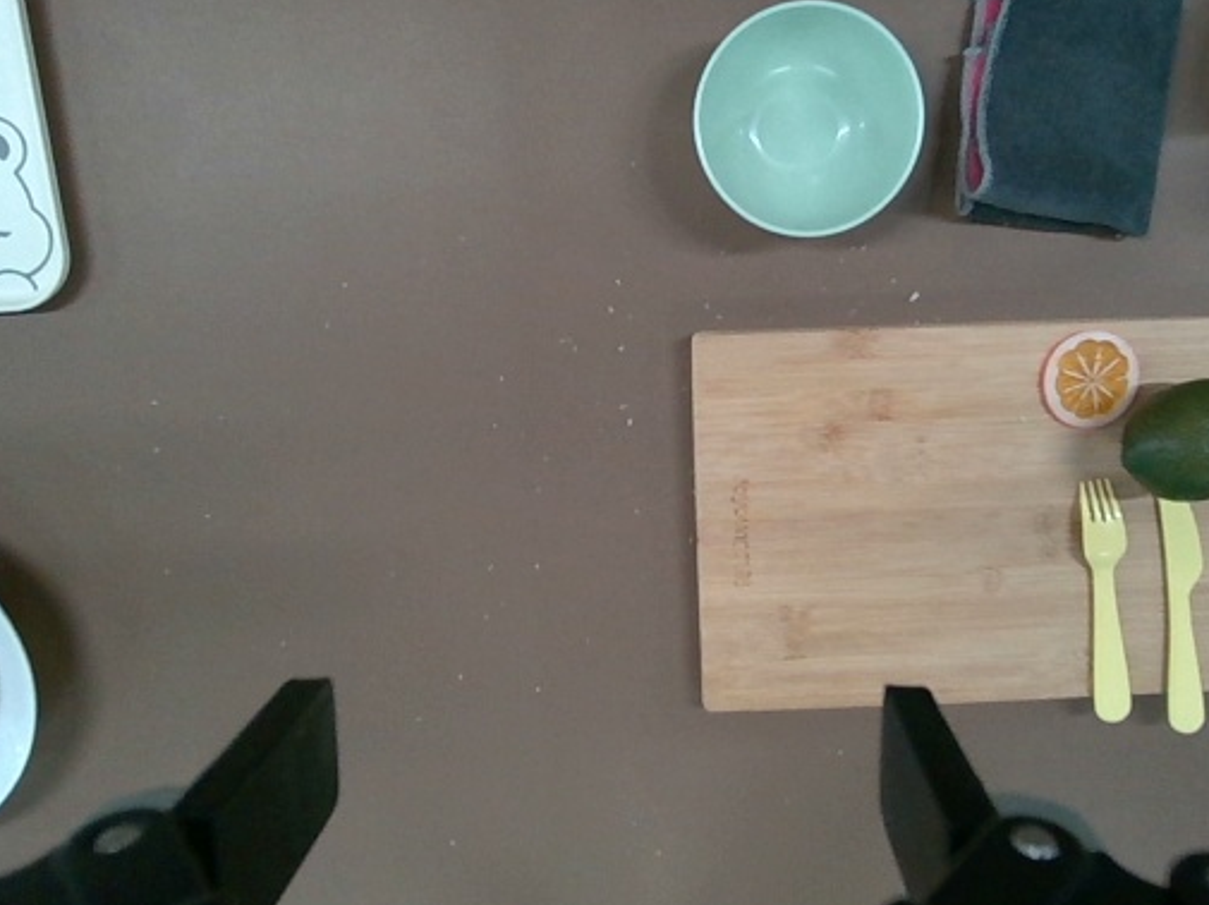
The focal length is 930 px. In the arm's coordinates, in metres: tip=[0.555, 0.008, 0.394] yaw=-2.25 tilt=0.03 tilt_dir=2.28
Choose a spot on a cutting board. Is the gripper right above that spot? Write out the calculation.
Cutting board: at (889, 475)
Where the gripper would land: (657, 376)
Gap right in the image ~ 0.137 m
Gap up in the image ~ -0.060 m
Image right, in the arm's axes = (cos(yaw), sin(yaw)) = (cos(-2.25), sin(-2.25)) = (-0.628, -0.778)
Image up, in the arm's axes = (-sin(yaw), cos(yaw)) = (0.778, -0.628)
Move = gap right * image right + gap up * image up = 0.137 * (-0.628, -0.778) + (-0.060) * (0.778, -0.628) = (-0.133, -0.069) m
Goal = tip + move = (0.555, 0.008) + (-0.133, -0.069) = (0.422, -0.061) m
Distance to move = sqrt((-0.133)**2 + (-0.069)**2) = 0.150 m
Lined up (within 0.02 m)? 0.150 >= 0.02, so no
